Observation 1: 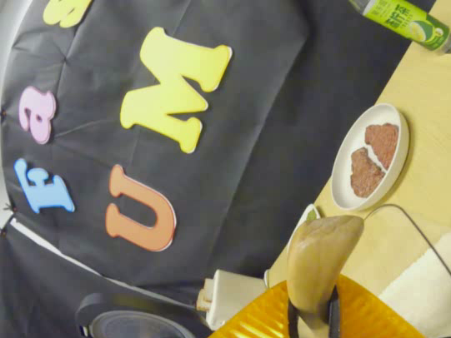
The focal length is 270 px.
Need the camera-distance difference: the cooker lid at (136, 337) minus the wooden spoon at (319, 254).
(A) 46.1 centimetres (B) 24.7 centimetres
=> (B)
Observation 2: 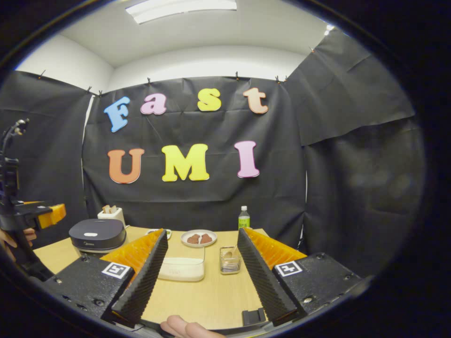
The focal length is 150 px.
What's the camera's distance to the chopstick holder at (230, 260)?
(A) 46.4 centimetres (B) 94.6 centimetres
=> (A)
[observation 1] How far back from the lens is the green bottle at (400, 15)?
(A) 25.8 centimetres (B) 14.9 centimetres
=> (A)
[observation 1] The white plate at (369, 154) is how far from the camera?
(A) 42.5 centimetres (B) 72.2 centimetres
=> (A)
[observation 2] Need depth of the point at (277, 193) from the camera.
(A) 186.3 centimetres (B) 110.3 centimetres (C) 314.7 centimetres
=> (B)
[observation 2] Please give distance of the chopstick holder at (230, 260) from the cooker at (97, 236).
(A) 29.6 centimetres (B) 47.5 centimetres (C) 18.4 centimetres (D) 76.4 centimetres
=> (B)
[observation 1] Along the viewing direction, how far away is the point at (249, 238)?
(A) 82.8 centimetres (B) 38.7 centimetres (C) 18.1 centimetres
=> (A)
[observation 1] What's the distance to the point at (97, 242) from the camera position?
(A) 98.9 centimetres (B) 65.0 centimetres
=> (A)
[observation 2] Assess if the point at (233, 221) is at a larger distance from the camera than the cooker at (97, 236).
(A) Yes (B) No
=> (A)
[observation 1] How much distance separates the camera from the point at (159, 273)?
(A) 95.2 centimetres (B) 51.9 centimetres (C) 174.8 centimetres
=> (A)
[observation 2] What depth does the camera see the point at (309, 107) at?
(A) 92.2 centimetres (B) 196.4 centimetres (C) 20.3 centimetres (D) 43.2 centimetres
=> (A)
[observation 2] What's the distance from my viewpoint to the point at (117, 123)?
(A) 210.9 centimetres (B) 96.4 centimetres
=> (B)
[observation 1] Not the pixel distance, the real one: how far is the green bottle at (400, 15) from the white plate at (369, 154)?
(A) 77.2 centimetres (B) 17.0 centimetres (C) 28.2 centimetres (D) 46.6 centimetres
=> (C)
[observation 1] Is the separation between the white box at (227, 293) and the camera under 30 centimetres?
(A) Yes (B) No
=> (B)
